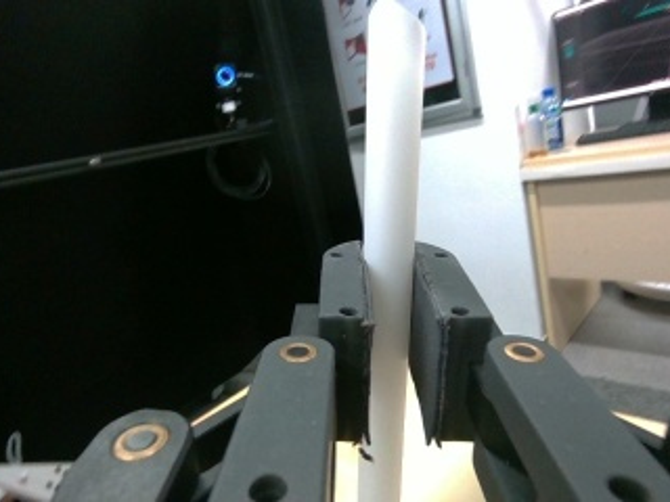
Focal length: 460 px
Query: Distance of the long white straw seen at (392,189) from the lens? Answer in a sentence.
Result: From where the picture was taken, the long white straw seen at (392,189) is about 0.10 meters away.
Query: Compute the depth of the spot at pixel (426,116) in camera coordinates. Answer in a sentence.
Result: The distance from the camera to the spot at pixel (426,116) is 1.65 meters.
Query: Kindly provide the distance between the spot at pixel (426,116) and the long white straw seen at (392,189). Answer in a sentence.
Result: The actual distance between the spot at pixel (426,116) and the long white straw seen at (392,189) is close to 1.66 meters.
